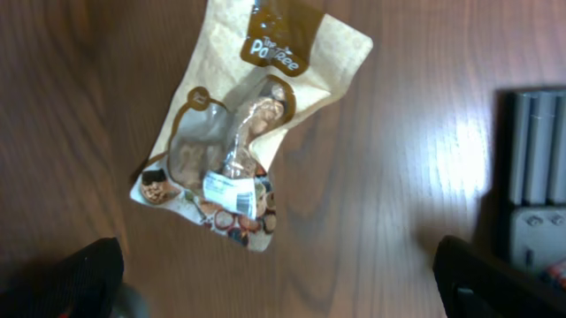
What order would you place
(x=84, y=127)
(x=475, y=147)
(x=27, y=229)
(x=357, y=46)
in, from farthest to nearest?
(x=27, y=229) → (x=84, y=127) → (x=475, y=147) → (x=357, y=46)

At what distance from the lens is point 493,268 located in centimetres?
7.0

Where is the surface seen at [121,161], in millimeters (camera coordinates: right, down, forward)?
(-166, 4, 299)

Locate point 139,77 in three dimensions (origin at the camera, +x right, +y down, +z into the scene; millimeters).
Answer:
(-139, -79, 281)

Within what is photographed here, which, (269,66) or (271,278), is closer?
(269,66)

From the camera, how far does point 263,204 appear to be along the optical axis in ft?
0.823

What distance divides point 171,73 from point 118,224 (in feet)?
0.573

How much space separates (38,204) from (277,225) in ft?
0.877

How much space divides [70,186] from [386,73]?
34.7 cm

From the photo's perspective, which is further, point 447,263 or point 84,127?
point 84,127

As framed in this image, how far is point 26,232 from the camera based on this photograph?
0.324 m

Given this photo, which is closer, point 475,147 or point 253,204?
point 253,204

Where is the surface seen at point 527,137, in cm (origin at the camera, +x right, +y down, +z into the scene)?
(21.6, -1.8, 24.8)

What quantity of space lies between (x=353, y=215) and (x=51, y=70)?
1.109 ft

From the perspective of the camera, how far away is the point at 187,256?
31.4 cm

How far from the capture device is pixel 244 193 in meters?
0.242

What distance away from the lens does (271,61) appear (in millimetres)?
250

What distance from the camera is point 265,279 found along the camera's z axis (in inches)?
12.30

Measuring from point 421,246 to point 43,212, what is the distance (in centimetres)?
41.2

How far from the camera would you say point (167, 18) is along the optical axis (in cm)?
26.9

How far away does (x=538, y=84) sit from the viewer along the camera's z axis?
0.843ft

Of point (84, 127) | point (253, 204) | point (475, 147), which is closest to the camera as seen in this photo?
point (253, 204)

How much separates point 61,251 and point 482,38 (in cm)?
48.6
